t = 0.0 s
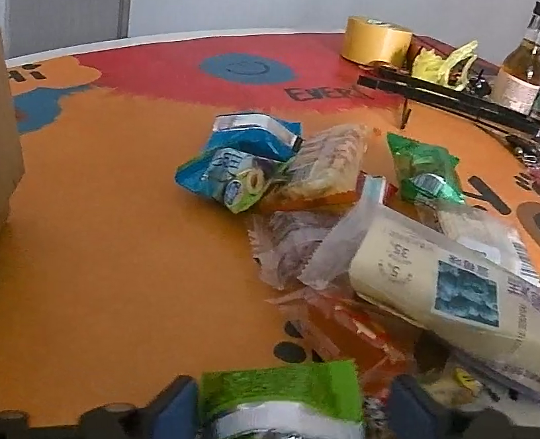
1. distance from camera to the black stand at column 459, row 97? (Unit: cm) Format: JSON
{"value_cm": 50.0}
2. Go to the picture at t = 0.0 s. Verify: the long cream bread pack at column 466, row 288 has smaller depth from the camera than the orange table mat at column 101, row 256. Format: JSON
{"value": true}
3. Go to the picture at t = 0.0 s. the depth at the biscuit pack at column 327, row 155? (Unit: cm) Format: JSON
{"value_cm": 27.4}
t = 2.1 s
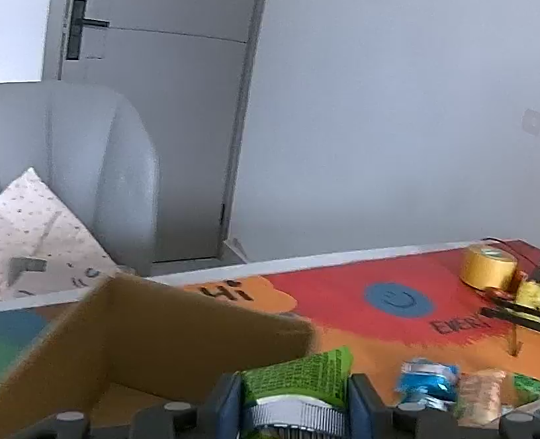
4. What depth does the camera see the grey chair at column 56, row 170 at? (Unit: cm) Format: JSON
{"value_cm": 102.4}
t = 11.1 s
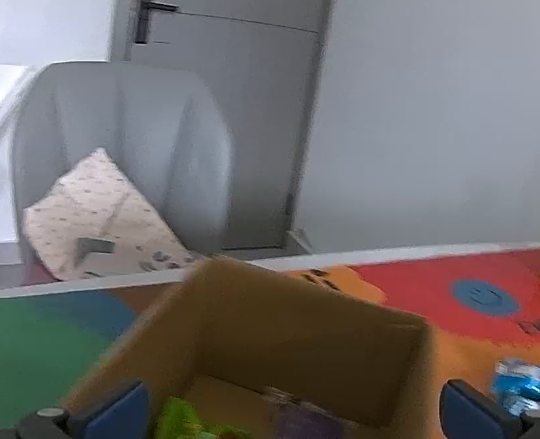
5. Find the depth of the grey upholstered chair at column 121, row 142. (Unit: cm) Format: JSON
{"value_cm": 103.9}
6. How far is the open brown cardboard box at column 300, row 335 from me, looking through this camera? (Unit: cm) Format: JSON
{"value_cm": 32.4}
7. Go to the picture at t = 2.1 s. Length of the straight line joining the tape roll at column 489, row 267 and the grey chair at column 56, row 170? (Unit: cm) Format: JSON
{"value_cm": 89.1}
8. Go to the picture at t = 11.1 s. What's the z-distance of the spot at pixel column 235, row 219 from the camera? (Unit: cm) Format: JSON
{"value_cm": 222.6}
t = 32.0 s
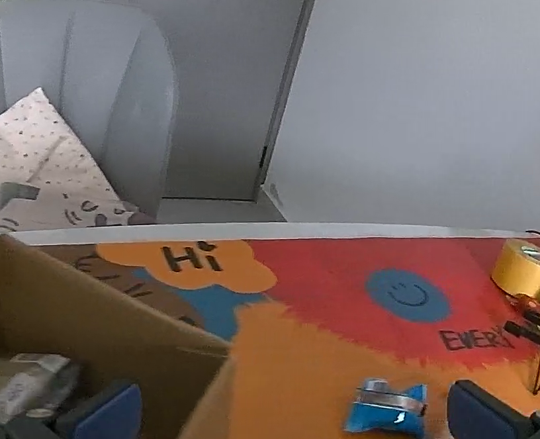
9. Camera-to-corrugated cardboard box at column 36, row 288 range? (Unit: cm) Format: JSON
{"value_cm": 24.7}
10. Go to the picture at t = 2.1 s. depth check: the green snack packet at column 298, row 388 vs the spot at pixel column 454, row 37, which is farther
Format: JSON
{"value": "spot at pixel column 454, row 37"}
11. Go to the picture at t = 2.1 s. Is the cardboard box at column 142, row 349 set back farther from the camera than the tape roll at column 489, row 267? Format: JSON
{"value": false}
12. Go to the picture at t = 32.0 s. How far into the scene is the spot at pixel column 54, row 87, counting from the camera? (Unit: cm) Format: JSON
{"value_cm": 91.7}
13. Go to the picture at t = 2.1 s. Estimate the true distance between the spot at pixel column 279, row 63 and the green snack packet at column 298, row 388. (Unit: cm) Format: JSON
{"value_cm": 191.1}
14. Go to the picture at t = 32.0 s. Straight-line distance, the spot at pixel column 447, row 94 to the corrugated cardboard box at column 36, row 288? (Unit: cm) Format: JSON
{"value_cm": 120.8}
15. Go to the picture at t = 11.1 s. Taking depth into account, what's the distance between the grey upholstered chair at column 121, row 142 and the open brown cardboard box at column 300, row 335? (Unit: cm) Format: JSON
{"value_cm": 83.1}
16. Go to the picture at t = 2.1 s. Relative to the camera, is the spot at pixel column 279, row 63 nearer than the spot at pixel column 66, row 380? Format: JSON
{"value": false}
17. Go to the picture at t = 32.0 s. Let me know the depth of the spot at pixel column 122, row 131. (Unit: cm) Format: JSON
{"value_cm": 96.8}
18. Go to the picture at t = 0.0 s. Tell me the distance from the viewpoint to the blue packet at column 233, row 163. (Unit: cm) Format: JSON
{"value_cm": 25.9}
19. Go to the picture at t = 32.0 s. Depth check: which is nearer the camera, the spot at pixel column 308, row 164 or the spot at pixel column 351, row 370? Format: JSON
{"value": "spot at pixel column 351, row 370"}
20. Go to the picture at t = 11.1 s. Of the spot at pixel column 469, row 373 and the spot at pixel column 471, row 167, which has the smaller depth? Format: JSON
{"value": "spot at pixel column 469, row 373"}
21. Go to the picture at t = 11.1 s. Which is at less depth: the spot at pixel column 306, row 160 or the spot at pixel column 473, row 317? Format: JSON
{"value": "spot at pixel column 473, row 317"}
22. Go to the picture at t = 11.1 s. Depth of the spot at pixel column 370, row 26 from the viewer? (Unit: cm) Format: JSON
{"value_cm": 173.7}
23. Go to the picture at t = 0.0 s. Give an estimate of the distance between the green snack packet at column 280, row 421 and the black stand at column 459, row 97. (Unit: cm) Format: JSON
{"value_cm": 46.1}
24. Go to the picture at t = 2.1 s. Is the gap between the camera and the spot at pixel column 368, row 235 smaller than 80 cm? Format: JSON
{"value": false}
